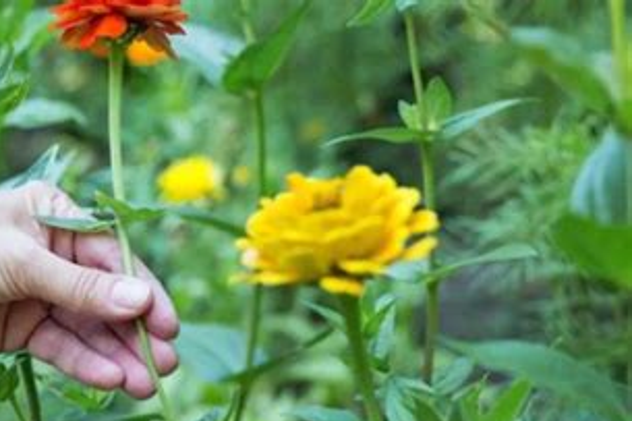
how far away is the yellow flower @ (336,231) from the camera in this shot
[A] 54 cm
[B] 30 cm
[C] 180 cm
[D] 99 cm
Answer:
D
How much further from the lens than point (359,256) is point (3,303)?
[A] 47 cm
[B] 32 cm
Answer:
B
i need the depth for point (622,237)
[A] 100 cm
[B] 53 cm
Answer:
A
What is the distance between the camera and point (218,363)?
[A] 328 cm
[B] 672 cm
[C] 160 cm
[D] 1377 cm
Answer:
C
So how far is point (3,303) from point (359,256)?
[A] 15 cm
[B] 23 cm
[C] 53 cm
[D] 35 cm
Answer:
D
